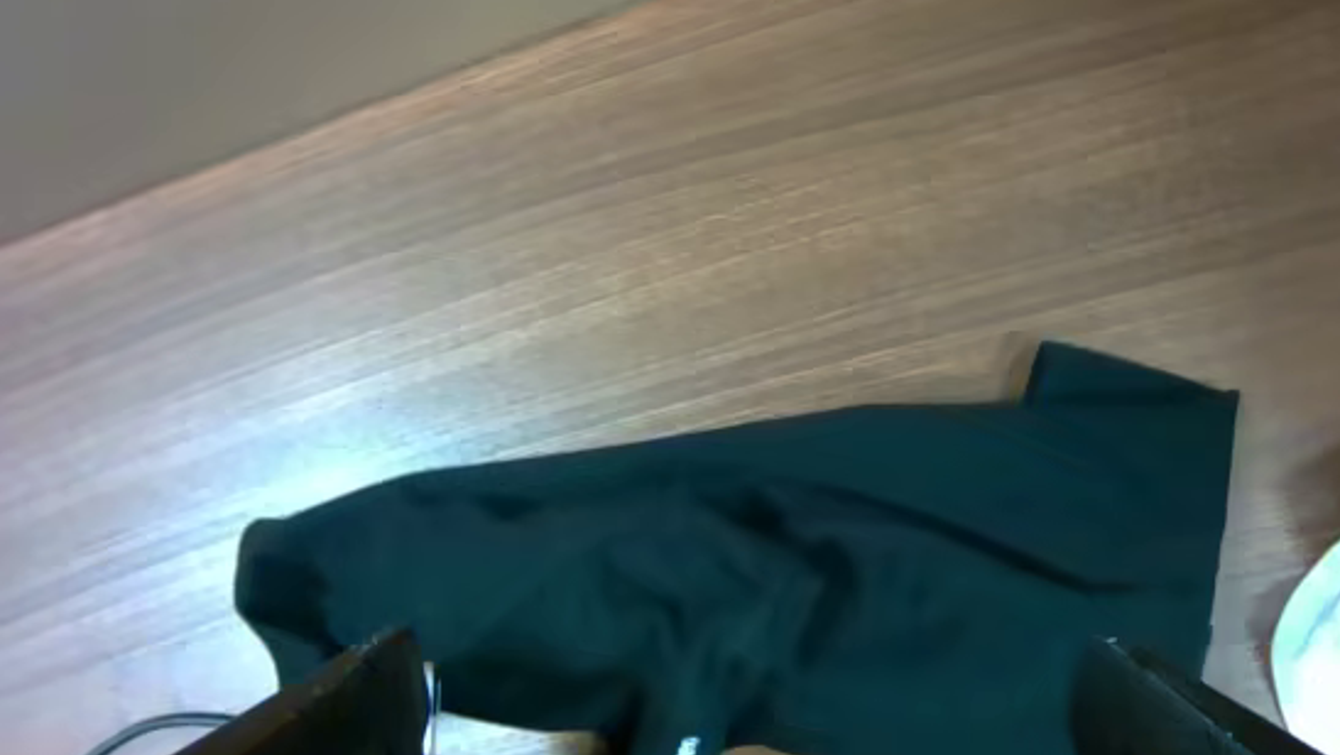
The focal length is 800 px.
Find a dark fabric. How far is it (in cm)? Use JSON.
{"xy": [819, 587], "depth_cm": 37.9}
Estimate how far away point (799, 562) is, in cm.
38.3
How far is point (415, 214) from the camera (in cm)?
46.7
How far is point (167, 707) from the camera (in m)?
0.444
